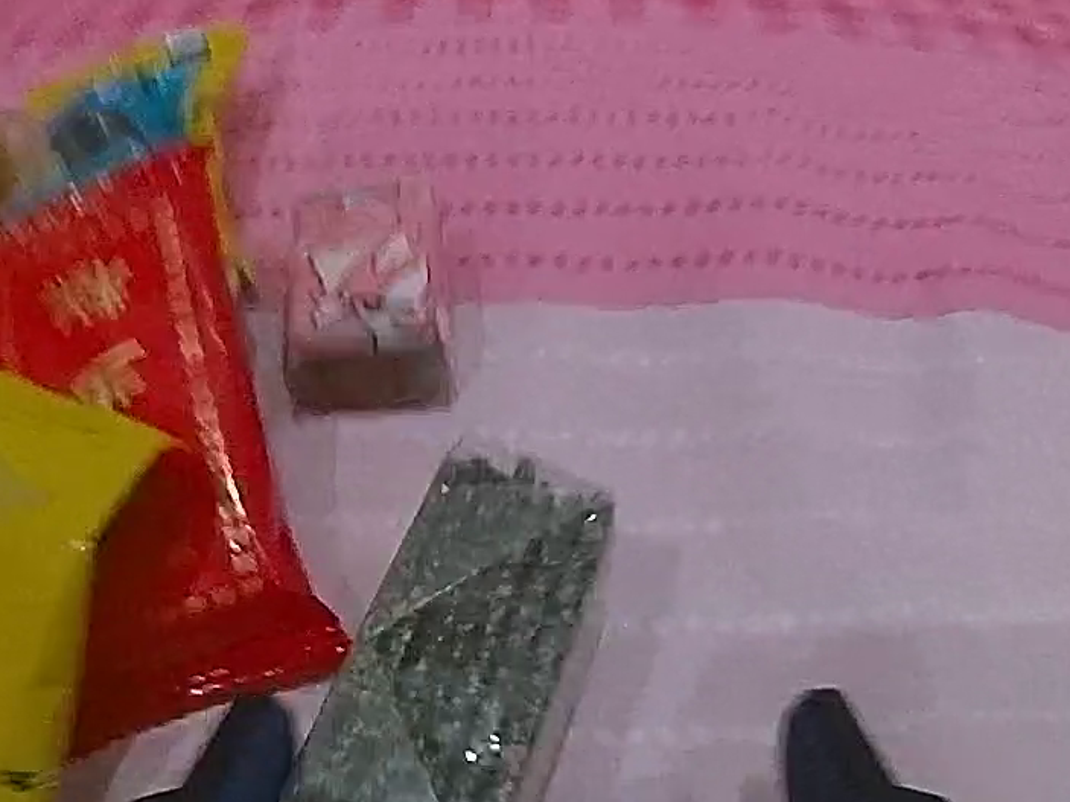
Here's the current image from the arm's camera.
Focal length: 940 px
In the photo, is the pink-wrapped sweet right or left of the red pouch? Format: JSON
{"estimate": "right"}

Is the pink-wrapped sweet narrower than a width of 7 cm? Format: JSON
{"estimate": true}

